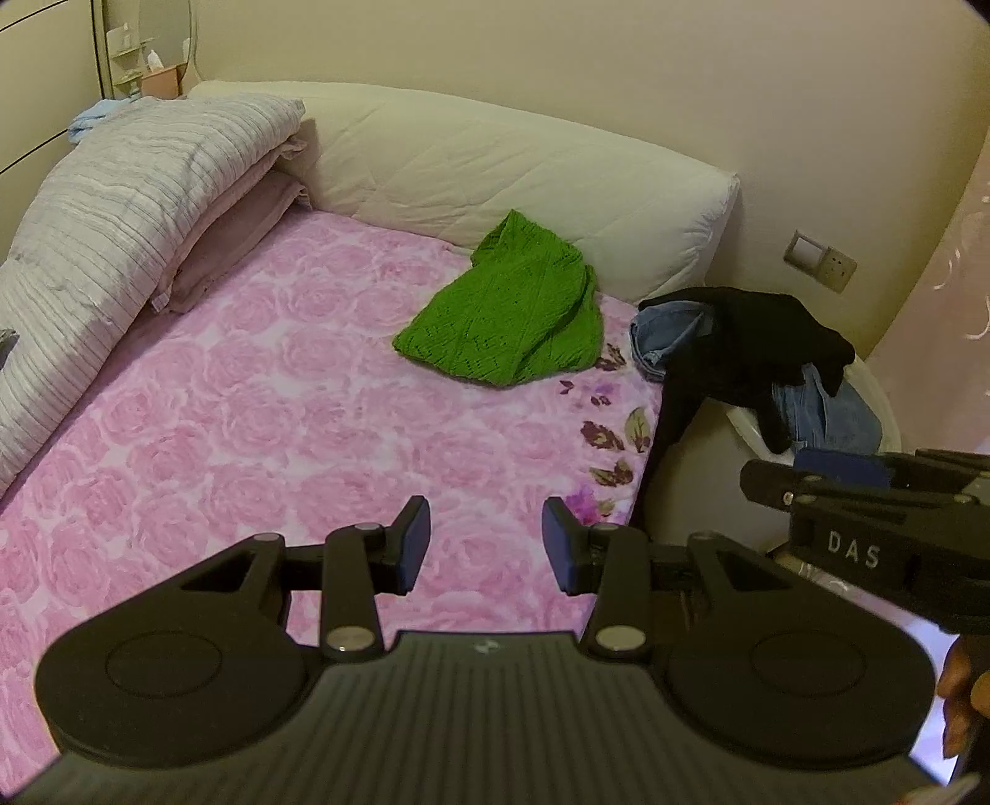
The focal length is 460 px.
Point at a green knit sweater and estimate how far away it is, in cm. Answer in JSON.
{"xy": [513, 316], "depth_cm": 70.7}
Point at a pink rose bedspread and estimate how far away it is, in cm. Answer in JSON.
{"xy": [278, 421], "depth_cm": 60.0}
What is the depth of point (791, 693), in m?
0.042
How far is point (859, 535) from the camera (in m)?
0.092
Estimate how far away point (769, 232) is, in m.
0.848
